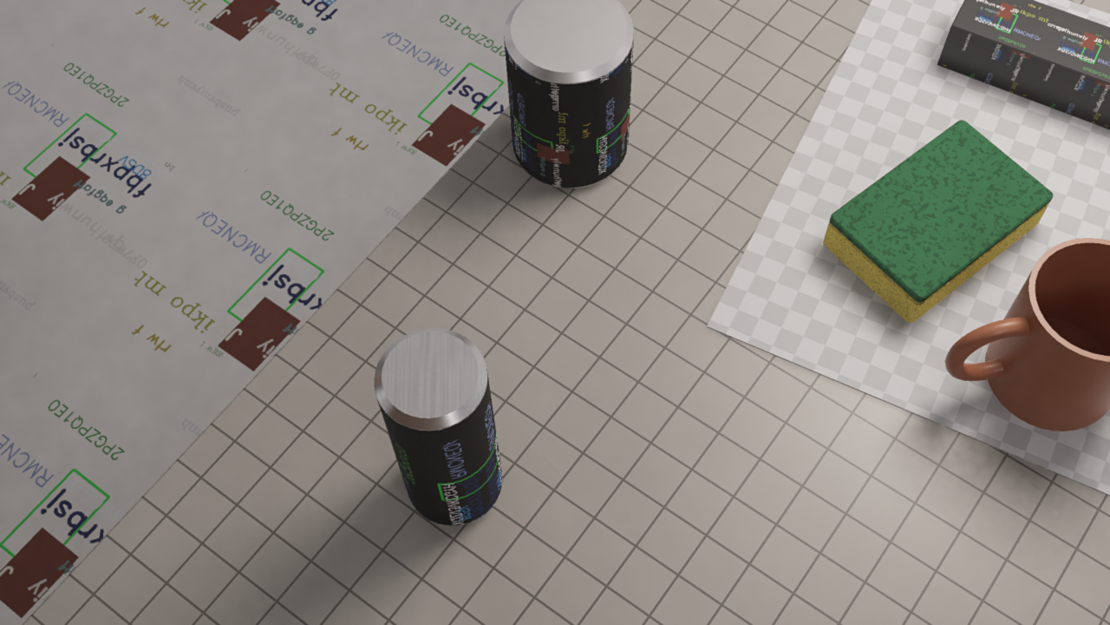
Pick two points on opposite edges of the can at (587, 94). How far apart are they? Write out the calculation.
Real size ≈ 7.1 cm
Edge pixels: (508, 94), (630, 94)
Apparent size = 630 − 508 = 122 px
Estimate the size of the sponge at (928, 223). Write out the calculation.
Real size ≈ 11.9 cm
Edge pixels: (859, 278), (1010, 159)
Apparent size = √((1010 − 859)² + (278 − 159)²) = 192 px
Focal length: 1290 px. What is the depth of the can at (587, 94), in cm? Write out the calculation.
Depth = focal length × real size ÷ apparent size = 1290 × 7.1 ÷ 122 = 75.1 cm
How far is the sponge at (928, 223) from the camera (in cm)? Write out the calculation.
Depth = focal length × real size ÷ apparent size = 1290 × 11.9 ÷ 192 = 80.0 cm
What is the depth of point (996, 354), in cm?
71.8
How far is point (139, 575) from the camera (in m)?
0.69
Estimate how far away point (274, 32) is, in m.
1.93
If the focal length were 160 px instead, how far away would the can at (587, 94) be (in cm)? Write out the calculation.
Depth = focal length × real size ÷ apparent size = 160 × 7.1 ÷ 122 = 9.3 cm
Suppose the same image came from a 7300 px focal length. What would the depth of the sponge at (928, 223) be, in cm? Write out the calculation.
Depth = focal length × real size ÷ apparent size = 7300 × 11.9 ÷ 192 = 452.4 cm
